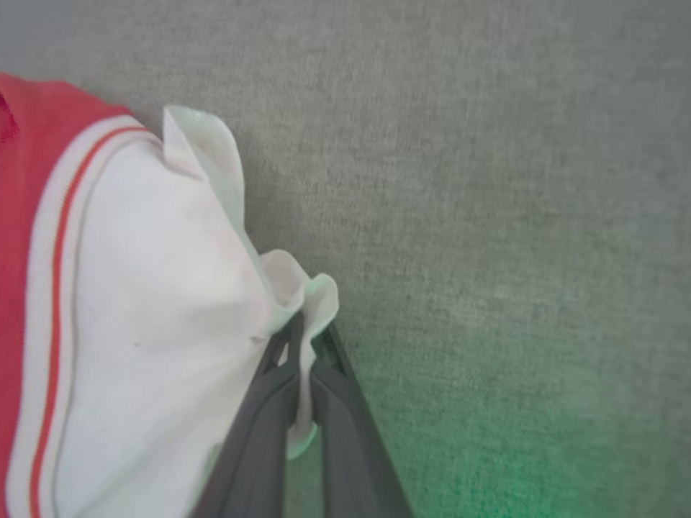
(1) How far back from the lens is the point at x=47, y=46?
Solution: Around 0.156 metres
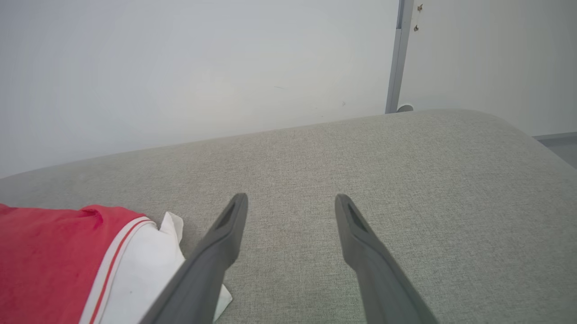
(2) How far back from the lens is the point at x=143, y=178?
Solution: Around 0.321 metres
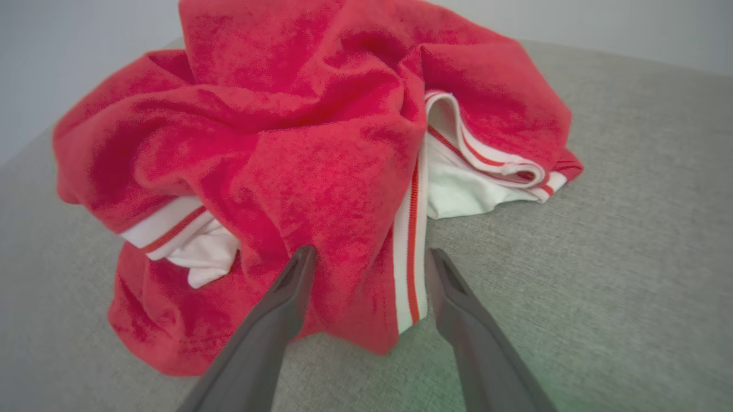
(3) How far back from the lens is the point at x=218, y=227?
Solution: Around 0.136 metres
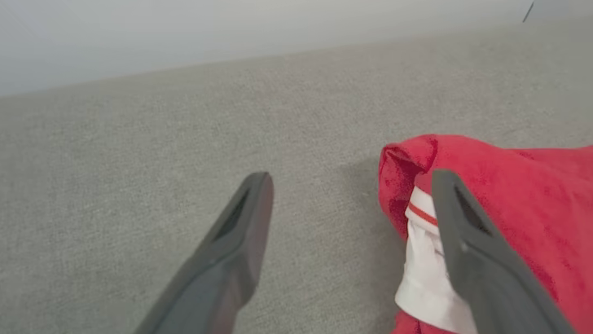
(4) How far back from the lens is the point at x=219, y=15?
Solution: Around 0.491 metres
